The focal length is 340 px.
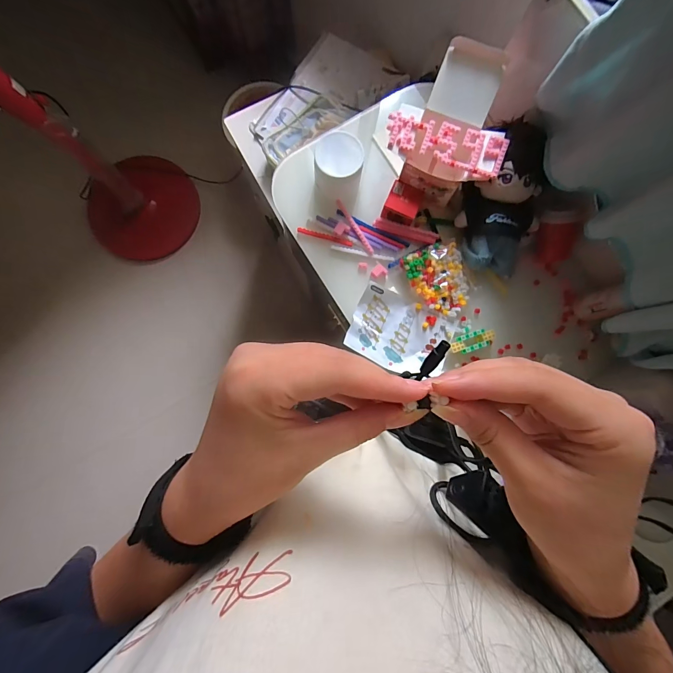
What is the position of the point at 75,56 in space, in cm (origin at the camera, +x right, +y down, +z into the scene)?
(-81.3, -87.0, 106.5)

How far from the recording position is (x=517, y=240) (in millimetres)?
554

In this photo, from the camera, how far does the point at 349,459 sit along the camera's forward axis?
0.940ft

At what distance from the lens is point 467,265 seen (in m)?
0.56

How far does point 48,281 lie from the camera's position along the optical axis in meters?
1.19

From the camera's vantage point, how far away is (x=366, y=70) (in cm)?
76.9

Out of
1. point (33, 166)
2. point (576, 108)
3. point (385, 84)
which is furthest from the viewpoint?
point (33, 166)

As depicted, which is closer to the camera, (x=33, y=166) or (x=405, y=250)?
(x=405, y=250)

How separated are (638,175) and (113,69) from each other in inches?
60.07

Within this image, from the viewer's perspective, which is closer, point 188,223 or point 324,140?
point 324,140

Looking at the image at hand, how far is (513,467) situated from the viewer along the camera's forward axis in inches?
6.32

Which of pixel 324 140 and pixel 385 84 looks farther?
pixel 385 84

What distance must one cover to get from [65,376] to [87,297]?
297 mm

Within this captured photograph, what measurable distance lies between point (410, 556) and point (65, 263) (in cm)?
149.8

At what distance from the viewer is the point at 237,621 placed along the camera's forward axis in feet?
0.48

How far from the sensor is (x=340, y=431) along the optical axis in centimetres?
16.3

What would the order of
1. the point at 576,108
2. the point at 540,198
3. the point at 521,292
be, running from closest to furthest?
the point at 576,108
the point at 540,198
the point at 521,292

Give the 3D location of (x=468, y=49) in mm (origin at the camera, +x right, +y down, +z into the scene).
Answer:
(187, -405, 483)

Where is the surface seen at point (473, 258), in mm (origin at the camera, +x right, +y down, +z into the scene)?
(221, -126, 550)

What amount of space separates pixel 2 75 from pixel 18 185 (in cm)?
41.9

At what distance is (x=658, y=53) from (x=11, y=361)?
1665 millimetres

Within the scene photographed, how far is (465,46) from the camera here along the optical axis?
483 millimetres

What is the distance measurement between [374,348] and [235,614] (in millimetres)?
438
